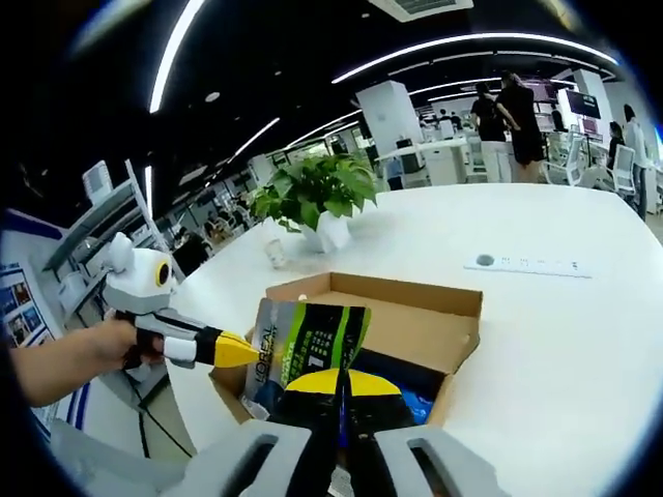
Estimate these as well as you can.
is the spot at pixel (189, 202) nearer to camera compared to the spot at pixel (350, 241)
=> no
How much distance separates the camera from the spot at pixel (270, 326)? (in cm) Just the number.
=> 19
In this picture, how far from the camera is the spot at pixel (426, 97)? (in cm) Just the number.
=> 433
